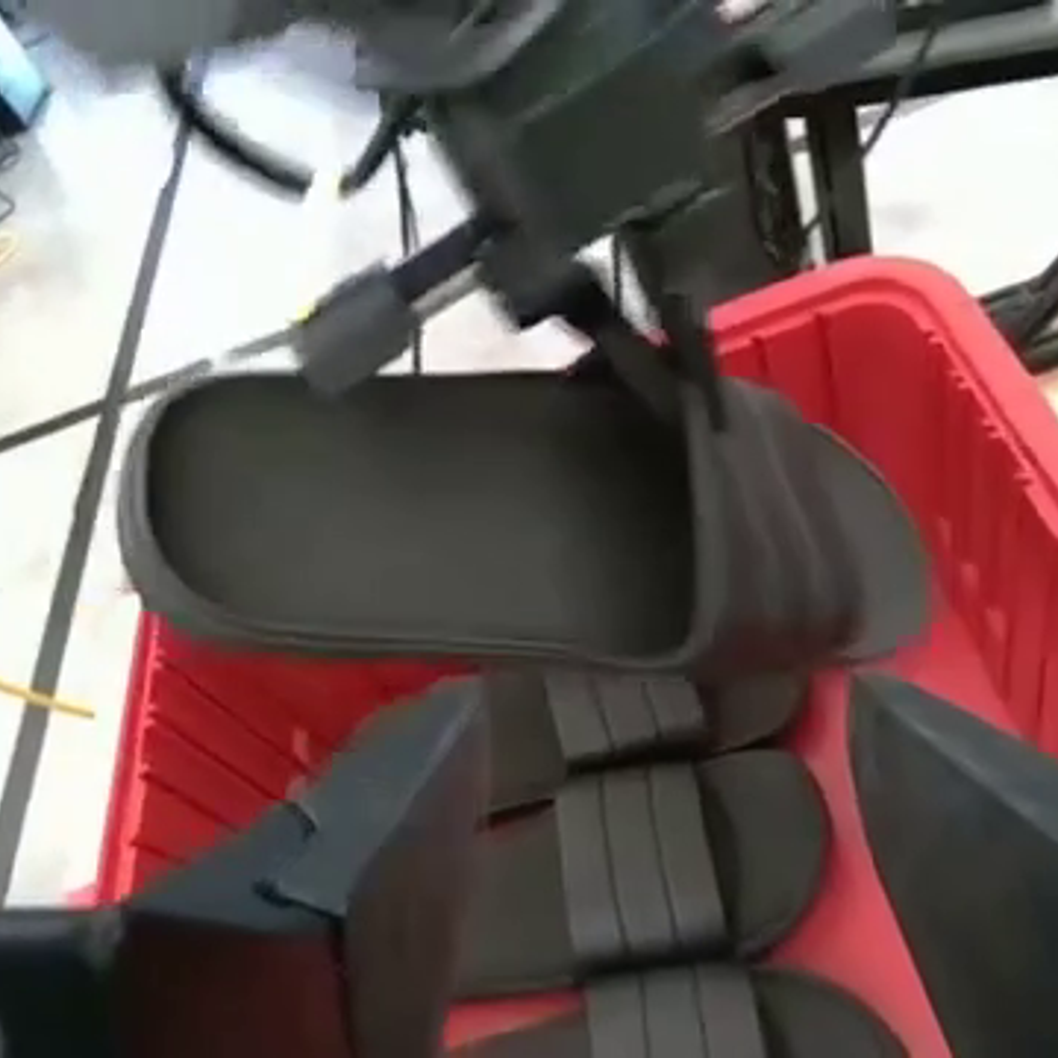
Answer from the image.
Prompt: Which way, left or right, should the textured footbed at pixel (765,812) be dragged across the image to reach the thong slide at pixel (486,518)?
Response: left

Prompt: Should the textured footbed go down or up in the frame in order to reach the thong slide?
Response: up

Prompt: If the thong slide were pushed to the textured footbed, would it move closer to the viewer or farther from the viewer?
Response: farther

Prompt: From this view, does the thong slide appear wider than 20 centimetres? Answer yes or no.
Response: no

